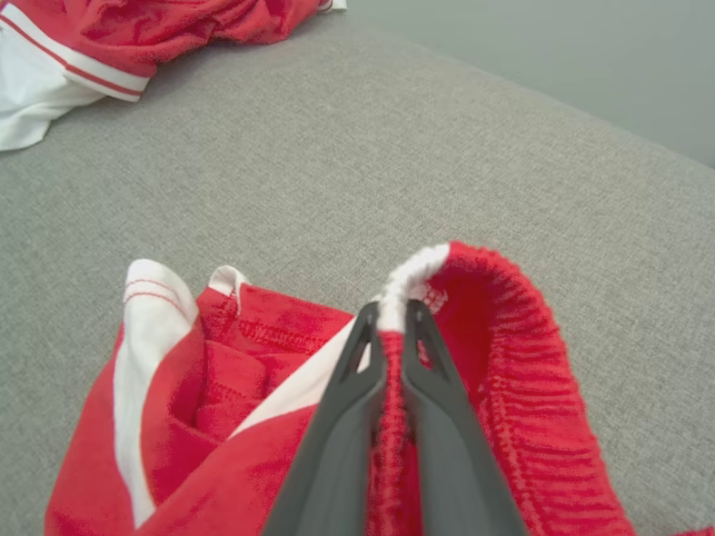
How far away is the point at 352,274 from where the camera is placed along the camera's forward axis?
0.20 meters

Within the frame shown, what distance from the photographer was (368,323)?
9.3 centimetres

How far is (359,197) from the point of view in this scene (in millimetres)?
227

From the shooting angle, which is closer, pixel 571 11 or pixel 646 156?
pixel 646 156

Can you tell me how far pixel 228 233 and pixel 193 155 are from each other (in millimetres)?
66

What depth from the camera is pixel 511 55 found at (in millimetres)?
572

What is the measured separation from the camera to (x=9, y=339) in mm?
191

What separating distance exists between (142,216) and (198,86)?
0.12 metres

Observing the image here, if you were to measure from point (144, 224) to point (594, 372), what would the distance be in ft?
0.69

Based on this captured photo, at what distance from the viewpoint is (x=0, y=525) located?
150mm

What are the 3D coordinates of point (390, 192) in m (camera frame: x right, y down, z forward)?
(0.017, -0.039, 0.230)

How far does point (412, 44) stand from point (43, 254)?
0.29 meters

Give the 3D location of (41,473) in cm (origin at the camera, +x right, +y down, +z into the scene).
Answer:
(-11.1, 7.3, 15.8)

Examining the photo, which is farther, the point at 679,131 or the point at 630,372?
the point at 679,131

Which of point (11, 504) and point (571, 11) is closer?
point (11, 504)

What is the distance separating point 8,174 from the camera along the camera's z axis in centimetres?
25.5

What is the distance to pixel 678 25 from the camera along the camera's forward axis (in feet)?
1.42
